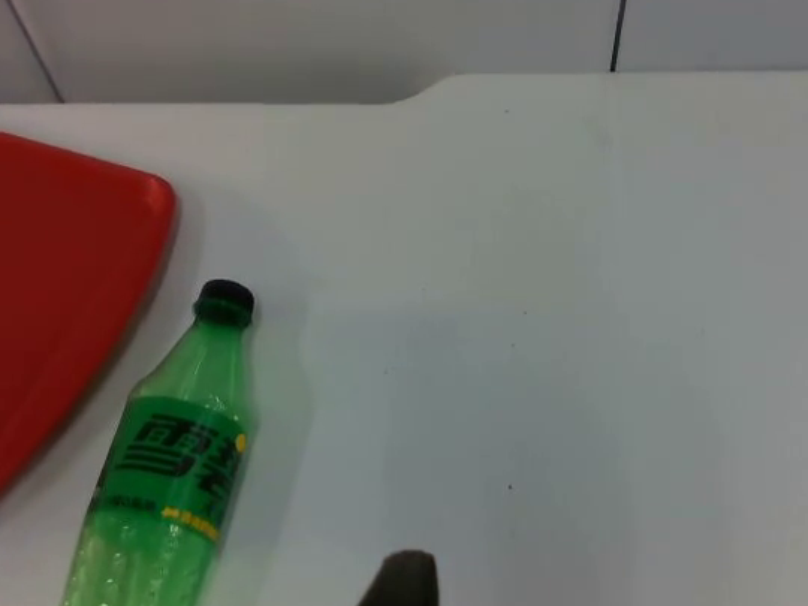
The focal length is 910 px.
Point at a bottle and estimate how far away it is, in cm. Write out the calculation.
Location: (151, 531)
Edges: (99, 478), (222, 523)
Size in the image = √((222 − 99)² + (523 − 478)²) = 131 px
True size ≈ 6.0 cm
Distance from the camera = focal length × true size ÷ size in the image = 910 × 6.0 ÷ 131 = 41.7 cm
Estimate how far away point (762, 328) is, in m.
0.53
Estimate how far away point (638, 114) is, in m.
0.62
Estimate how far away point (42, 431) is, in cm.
47.7
